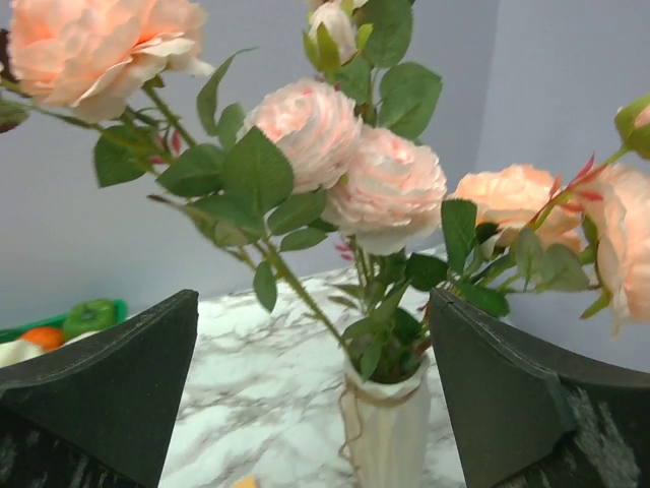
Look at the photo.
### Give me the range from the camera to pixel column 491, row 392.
92 millimeters

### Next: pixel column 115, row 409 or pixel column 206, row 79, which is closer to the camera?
pixel column 115, row 409

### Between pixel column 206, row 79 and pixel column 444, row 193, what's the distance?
408 millimeters

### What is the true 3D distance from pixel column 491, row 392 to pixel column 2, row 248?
710 millimeters

